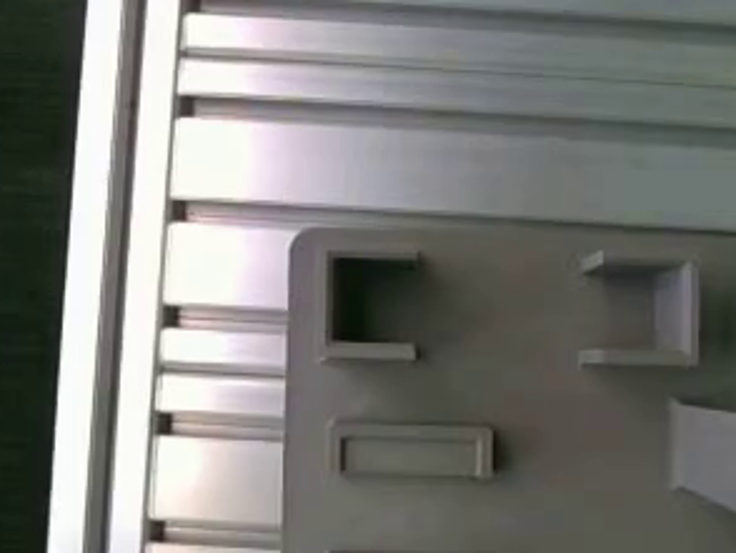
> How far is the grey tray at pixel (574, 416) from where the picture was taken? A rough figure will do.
about 36 cm
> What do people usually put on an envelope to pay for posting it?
A postage stamp
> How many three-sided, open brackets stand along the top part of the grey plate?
Two
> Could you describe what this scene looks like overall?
A grey plate with raised brackets and a rectangular frame lies on a shiny, grooved metal surface. Bright light reflects off the left side of the metal, and the area beyond its left edge is dark.
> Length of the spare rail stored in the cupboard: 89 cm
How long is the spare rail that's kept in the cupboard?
89 cm
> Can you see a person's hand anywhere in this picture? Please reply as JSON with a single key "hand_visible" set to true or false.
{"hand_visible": false}
